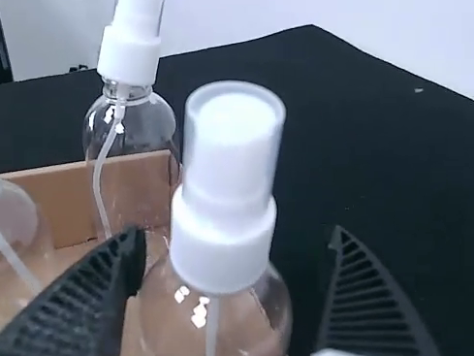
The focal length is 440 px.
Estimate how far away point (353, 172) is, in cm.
31.0
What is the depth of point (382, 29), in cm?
47.1
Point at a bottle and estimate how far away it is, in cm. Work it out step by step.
Location: (130, 119)
Opposite edges: (86, 115), (171, 109)
Size in the image = √((171 - 86)² + (115 - 109)²) = 85 px
Physical size ≈ 3.6 cm
Depth = focal length · physical size / size in the image = 440 · 3.6 / 85 = 18.6 cm
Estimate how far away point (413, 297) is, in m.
0.23
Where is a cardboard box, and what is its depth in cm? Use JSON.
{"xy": [60, 187], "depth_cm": 22.3}
